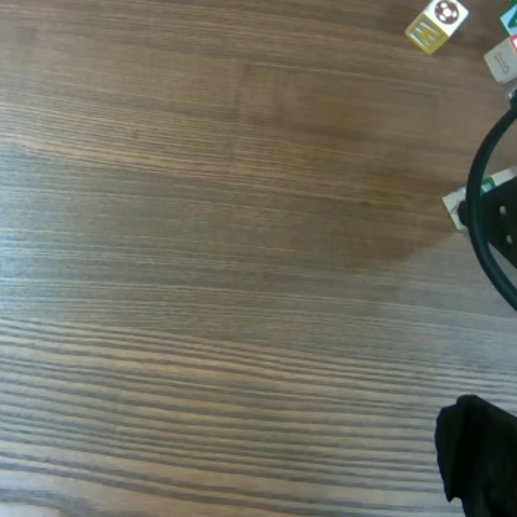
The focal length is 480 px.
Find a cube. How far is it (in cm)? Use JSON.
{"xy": [435, 24], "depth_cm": 38.5}
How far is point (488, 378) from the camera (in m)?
0.384
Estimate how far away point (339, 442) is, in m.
0.361
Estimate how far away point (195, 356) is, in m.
0.355
